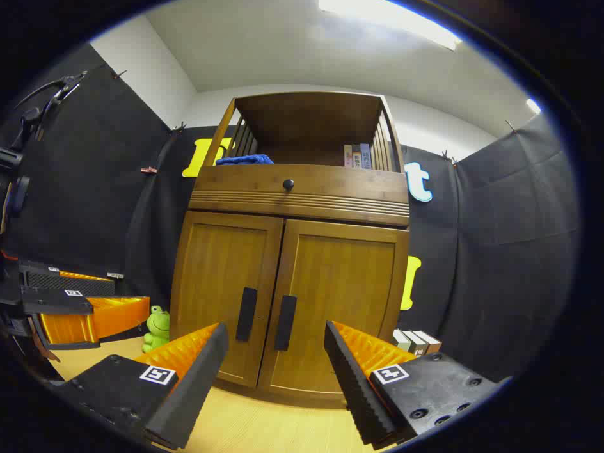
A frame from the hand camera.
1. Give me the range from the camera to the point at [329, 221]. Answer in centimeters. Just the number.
46.2
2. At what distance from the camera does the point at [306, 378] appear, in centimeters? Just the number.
35.7
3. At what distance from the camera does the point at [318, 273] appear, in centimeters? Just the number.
42.4
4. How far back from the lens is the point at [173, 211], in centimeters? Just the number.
96.8
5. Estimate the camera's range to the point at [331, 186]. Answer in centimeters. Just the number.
48.2
